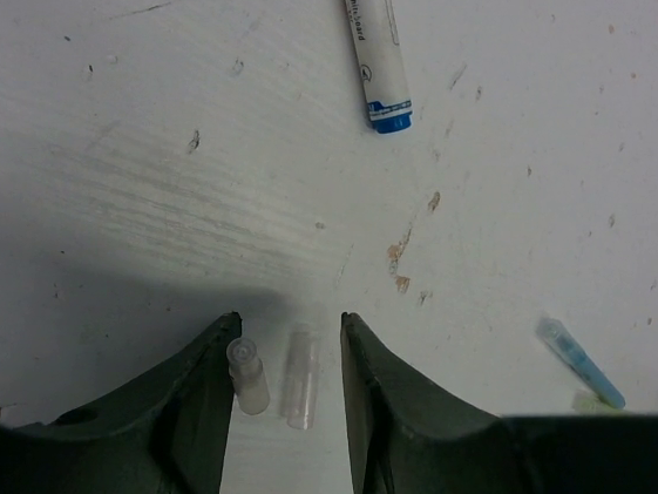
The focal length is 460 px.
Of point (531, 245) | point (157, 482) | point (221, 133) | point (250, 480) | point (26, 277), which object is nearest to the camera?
point (157, 482)

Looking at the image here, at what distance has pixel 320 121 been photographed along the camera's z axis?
0.161 meters

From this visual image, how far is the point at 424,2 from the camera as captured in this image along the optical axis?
0.181 metres

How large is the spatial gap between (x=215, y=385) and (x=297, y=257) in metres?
0.067

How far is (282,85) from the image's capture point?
5.94 inches

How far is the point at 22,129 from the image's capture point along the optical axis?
11.2cm

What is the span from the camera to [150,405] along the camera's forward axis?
0.249 ft

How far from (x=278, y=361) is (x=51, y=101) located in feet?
0.350

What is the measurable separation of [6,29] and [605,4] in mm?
288

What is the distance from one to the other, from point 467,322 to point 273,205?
11.9 centimetres

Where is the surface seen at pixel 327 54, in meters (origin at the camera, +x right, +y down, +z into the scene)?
(0.000, -0.067, 0.159)

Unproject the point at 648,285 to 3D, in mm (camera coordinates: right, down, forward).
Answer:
(232, 28, 333)

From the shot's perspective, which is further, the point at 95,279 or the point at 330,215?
the point at 330,215

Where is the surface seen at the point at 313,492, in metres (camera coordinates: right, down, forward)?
(-0.006, 0.097, 0.181)

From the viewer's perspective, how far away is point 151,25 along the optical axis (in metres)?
0.126

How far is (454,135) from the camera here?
200mm

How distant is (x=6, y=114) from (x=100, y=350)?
0.067 metres

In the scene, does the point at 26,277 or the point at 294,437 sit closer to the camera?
the point at 26,277

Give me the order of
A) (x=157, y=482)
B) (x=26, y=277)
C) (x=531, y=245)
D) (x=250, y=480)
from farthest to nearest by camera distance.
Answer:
(x=531, y=245) → (x=250, y=480) → (x=26, y=277) → (x=157, y=482)

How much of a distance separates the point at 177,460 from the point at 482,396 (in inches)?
7.76

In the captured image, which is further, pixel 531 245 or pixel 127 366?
pixel 531 245

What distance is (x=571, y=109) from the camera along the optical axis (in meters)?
0.249

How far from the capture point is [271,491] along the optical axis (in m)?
0.169
